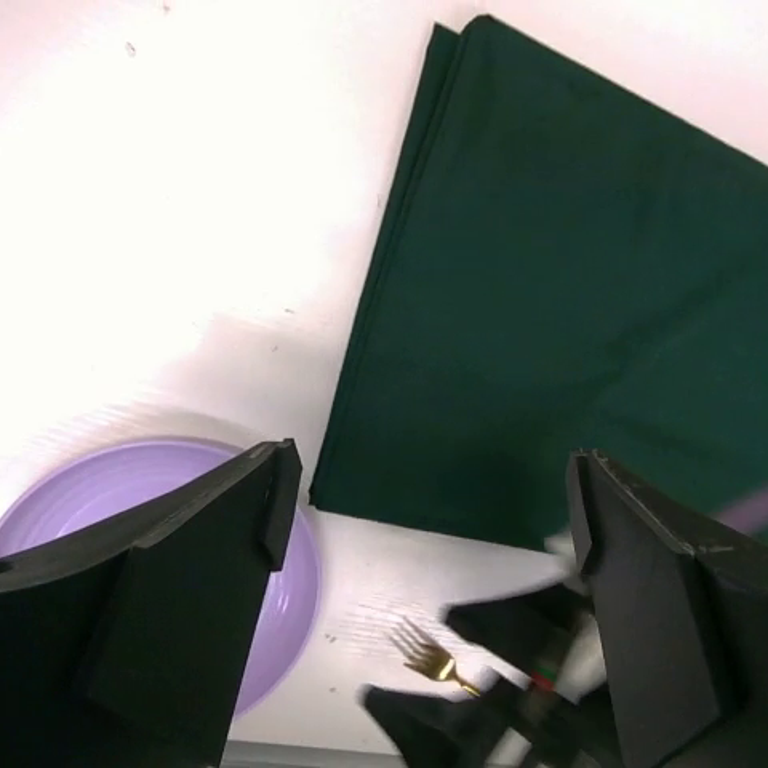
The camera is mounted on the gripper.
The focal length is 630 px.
Which side edge, left or right, could the fabric seen at column 594, row 279 reach with the shorter sideways trip? -> Right
To centre the fabric seen at column 594, row 279 in the next shot, should the wrist yaw left or right? -> Right
To centre the lilac plate seen at column 111, row 480 in a zoomed-in view, which direction should the image itself be dragged, left or right? -> Right
